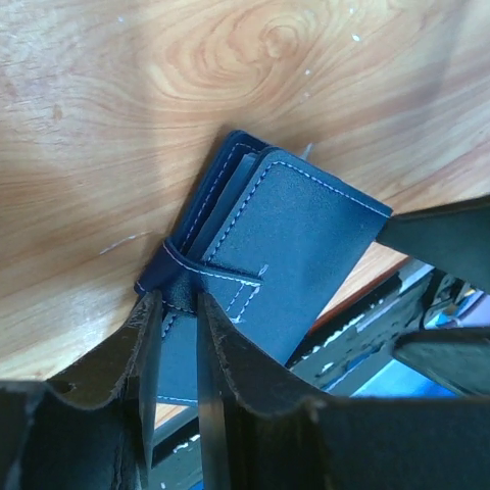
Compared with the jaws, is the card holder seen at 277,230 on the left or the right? right
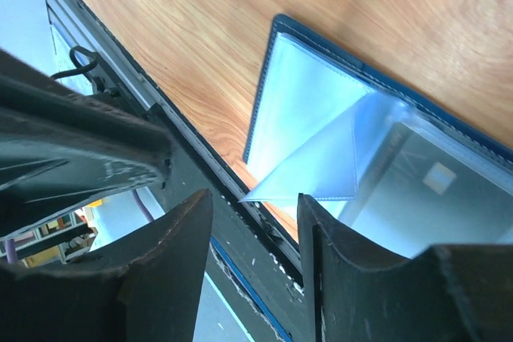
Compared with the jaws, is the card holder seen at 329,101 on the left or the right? right
